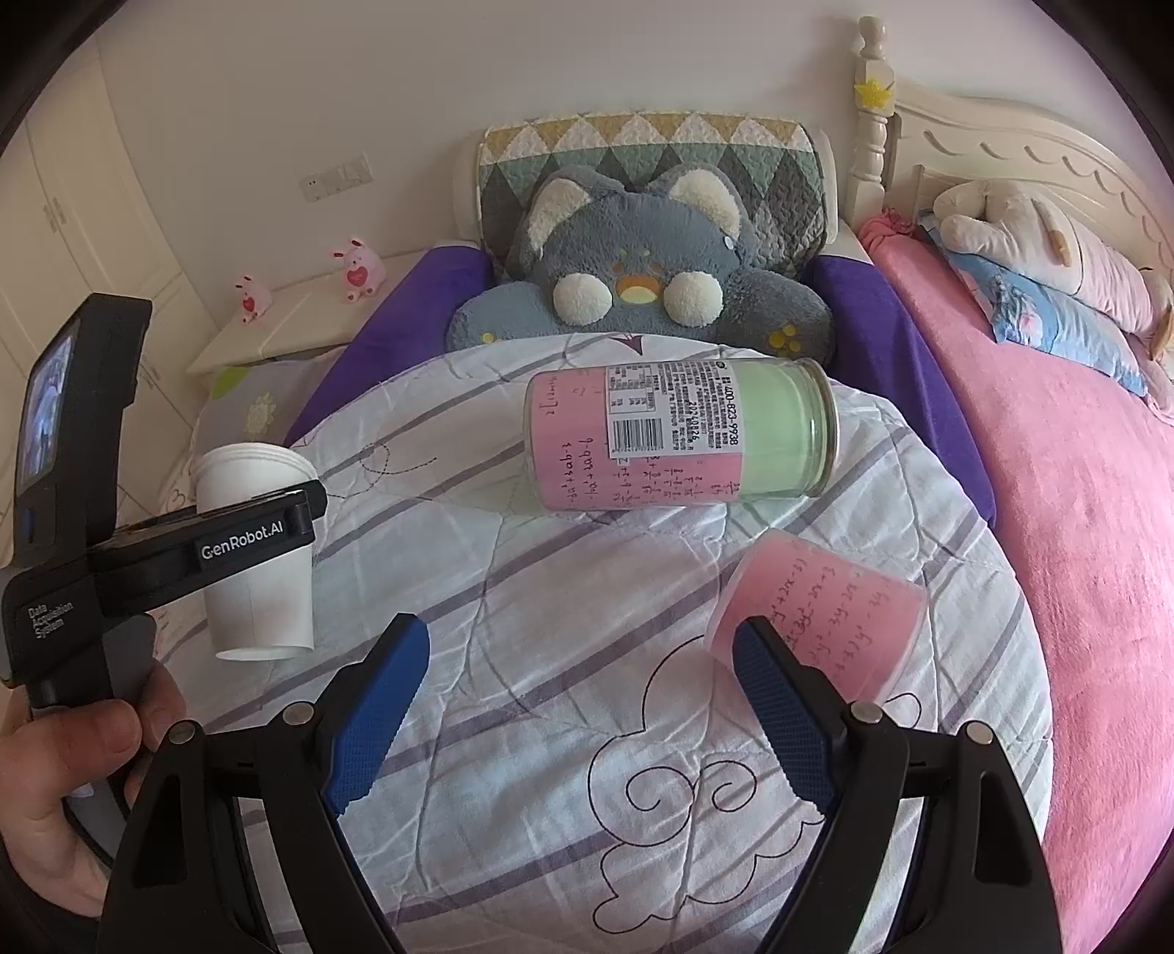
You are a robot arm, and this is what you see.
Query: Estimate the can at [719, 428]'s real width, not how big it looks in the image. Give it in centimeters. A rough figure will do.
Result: 6 centimeters
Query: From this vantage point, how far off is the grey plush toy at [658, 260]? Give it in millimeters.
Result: 640 millimeters
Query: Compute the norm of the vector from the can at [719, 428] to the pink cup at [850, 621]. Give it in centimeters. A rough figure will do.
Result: 9 centimeters
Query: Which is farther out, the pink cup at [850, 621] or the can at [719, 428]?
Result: The can
